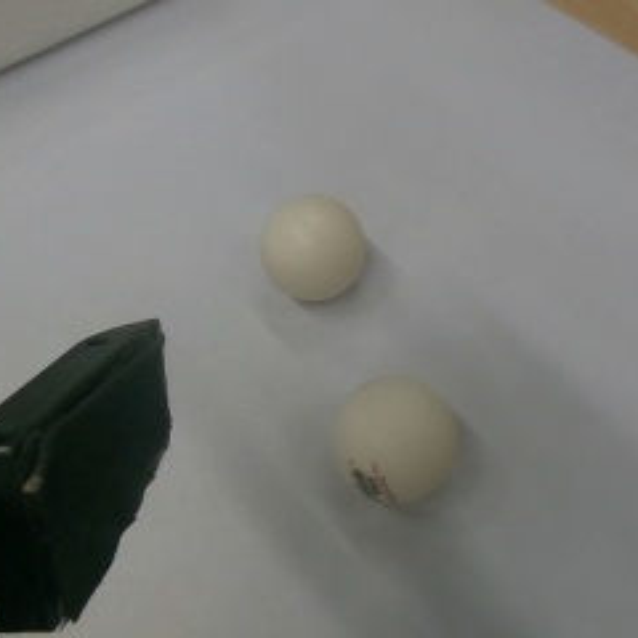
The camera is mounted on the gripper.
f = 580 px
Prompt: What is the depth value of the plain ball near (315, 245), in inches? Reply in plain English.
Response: The plain ball near (315, 245) sits 8 inches from the camera.

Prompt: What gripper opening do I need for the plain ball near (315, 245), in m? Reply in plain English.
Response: To fit around the plain ball near (315, 245), the fingers should spread 0.04 metres.

